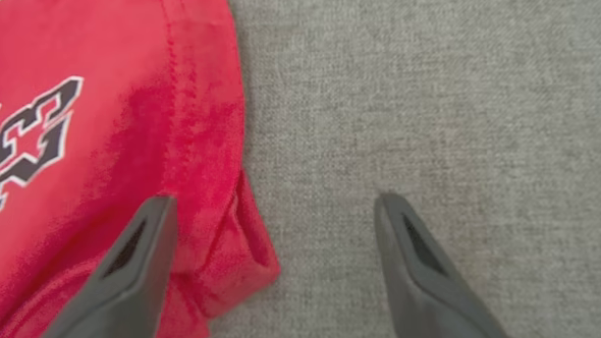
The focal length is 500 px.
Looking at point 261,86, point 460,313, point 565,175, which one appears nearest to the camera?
point 460,313

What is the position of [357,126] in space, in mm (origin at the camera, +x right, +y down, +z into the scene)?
(14, -10, 123)

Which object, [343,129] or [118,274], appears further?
[343,129]

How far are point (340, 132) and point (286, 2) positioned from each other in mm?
45

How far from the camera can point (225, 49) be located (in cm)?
12.5

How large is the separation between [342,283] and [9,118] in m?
0.089

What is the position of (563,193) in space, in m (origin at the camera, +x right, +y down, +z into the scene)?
(0.057, 0.005, 0.109)

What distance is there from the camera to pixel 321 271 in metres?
0.112

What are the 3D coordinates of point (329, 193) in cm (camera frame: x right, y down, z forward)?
(0.7, 0.6, 11.8)

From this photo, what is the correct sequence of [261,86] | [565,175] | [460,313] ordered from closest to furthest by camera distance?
[460,313] → [565,175] → [261,86]

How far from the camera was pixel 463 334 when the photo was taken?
0.242 ft

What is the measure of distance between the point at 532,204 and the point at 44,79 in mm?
120

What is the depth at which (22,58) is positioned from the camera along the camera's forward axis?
131 millimetres

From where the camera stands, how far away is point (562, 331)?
100 mm

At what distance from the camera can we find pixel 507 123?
0.117 metres

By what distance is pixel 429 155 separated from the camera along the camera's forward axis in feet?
0.384

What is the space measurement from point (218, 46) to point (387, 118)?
46mm

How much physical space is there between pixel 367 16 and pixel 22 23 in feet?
0.316

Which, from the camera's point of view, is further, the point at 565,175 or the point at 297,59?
the point at 297,59

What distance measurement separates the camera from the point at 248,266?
0.110 metres

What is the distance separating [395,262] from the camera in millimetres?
89

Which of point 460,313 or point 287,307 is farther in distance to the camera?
point 287,307

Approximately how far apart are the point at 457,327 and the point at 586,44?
84mm
